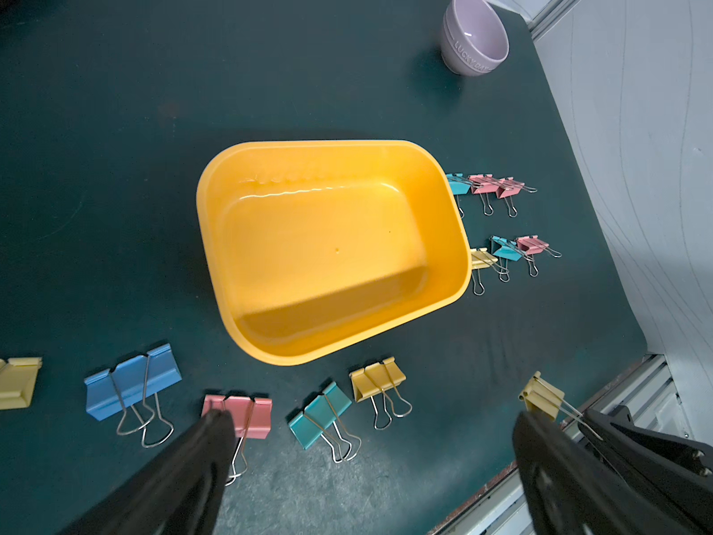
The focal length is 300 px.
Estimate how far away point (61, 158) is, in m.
0.23
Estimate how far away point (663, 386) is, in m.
0.56
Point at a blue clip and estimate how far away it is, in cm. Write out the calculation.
Position in the image: (321, 415)
Edge pixels: (308, 403), (355, 456)
Size in pixels = √((355 − 308)² + (456 − 403)²) = 71 px
True size ≈ 6.6 cm
Distance = focal length × true size / size in pixels = 300 × 6.6 / 71 = 27.9 cm
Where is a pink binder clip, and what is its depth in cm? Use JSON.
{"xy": [531, 246], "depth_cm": 46.3}
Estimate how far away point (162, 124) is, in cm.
26.5
